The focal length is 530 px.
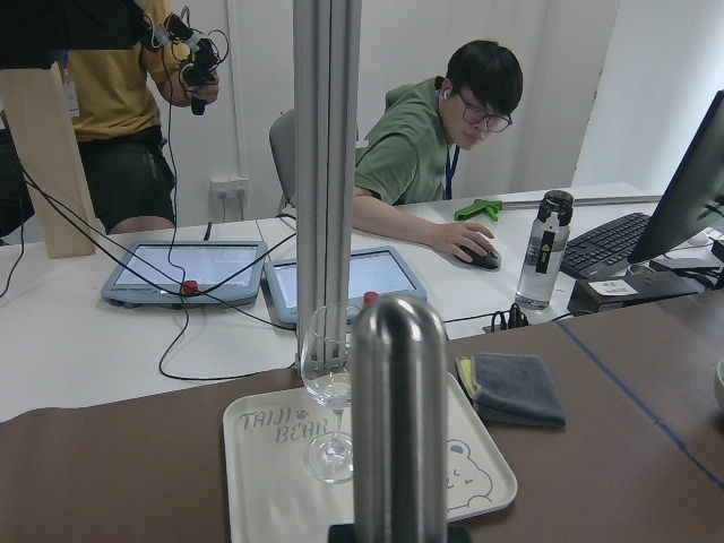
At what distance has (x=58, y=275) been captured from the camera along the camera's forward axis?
110.3cm

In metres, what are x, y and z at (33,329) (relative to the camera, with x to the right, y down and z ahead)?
(-0.594, 0.100, 0.947)

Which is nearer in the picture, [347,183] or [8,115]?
[347,183]

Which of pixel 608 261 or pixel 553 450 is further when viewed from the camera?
pixel 608 261

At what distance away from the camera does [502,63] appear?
126.4 cm

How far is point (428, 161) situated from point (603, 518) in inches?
41.42

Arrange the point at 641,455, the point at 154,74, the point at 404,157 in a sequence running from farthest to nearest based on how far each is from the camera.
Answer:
1. the point at 154,74
2. the point at 404,157
3. the point at 641,455

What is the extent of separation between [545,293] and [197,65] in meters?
0.870

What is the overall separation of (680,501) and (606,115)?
6.698 feet

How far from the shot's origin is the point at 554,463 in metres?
0.621

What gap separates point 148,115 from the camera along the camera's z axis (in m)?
1.569

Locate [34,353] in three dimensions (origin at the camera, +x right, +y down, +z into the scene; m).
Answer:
(-0.559, 0.135, 0.894)

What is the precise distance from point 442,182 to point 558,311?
1.953 ft

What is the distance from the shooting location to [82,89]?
4.731ft

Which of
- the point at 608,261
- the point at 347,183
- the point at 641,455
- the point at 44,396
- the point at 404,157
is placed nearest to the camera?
the point at 347,183

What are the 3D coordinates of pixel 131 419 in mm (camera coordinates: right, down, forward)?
(-284, 178, 647)

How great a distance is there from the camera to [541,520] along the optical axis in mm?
555

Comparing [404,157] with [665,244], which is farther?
[404,157]

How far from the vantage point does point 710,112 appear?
797 millimetres

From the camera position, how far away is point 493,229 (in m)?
1.387

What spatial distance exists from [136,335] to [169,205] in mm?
574

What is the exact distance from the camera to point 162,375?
86.4 centimetres

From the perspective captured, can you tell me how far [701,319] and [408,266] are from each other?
571 mm
